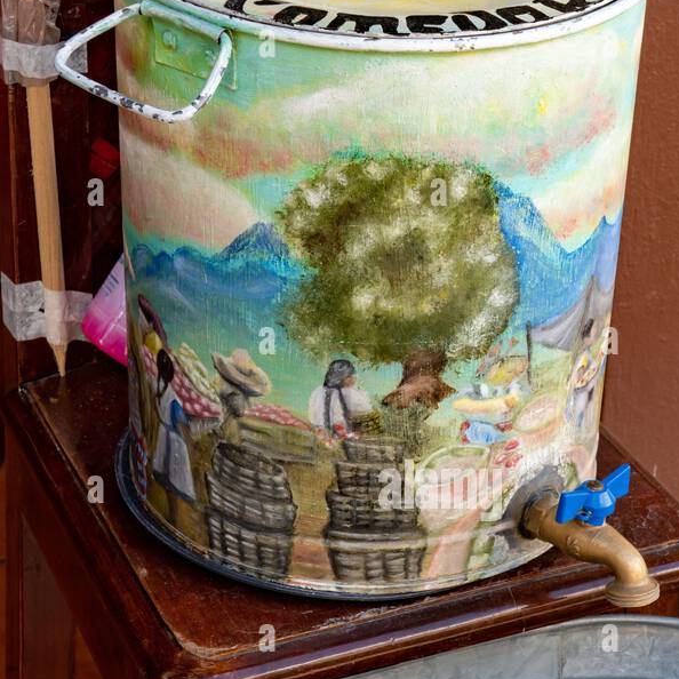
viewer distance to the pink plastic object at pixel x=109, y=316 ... 1.8 m.
